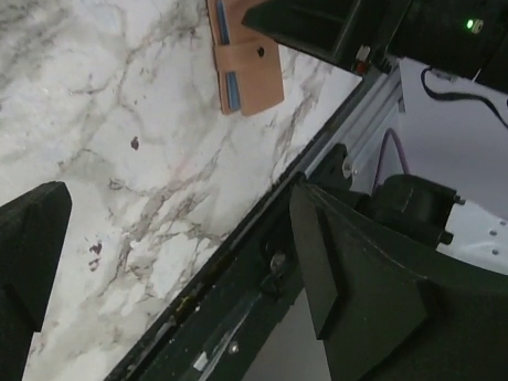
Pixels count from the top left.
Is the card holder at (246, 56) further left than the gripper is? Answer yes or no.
No.
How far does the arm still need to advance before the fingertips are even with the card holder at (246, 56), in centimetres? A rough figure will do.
Roughly 22 cm.
